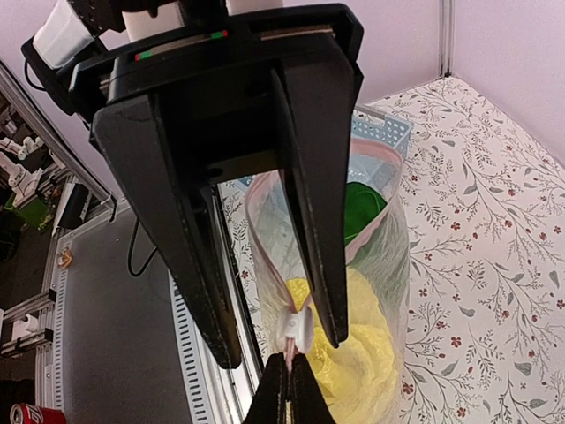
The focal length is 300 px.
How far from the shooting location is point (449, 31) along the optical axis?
63.1cm

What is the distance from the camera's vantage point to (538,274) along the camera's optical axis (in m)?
0.361

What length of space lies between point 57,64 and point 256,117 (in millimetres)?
318

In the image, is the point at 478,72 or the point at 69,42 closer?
the point at 69,42

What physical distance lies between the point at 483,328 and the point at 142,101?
1.574ft

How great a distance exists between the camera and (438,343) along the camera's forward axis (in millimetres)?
364

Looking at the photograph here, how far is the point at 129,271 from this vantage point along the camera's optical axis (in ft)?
1.935

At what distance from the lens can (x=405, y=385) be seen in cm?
34.3

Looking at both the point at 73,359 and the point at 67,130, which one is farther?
the point at 67,130

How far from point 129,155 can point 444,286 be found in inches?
18.28

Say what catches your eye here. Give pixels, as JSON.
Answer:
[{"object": "stiffer zipper", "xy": [251, 221]}]

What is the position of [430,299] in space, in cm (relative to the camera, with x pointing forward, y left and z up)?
(40.6, -22.2, -13.4)

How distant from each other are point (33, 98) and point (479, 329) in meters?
0.948

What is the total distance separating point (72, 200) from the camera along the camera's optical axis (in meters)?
0.774

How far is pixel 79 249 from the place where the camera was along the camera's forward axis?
0.682 m

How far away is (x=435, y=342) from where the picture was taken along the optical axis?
36.6cm

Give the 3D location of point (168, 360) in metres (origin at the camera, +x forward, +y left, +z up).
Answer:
(0.452, 0.200, -0.261)

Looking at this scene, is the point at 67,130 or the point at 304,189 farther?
the point at 67,130
